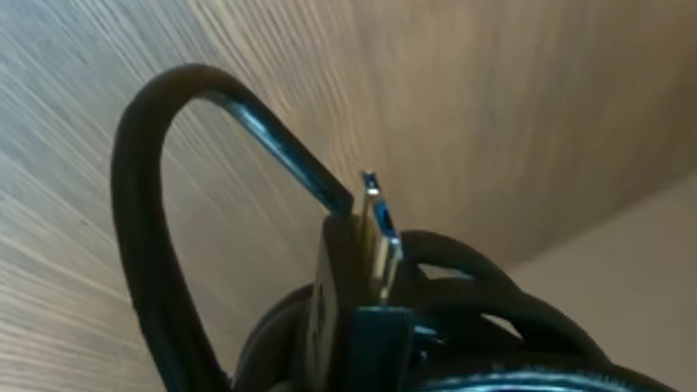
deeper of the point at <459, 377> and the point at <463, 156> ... The point at <463, 156>.
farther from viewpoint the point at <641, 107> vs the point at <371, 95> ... The point at <641, 107>.
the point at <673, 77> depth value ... 19.8 inches.
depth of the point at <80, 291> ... 14.5 inches.
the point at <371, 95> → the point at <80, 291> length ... 7.0 inches.
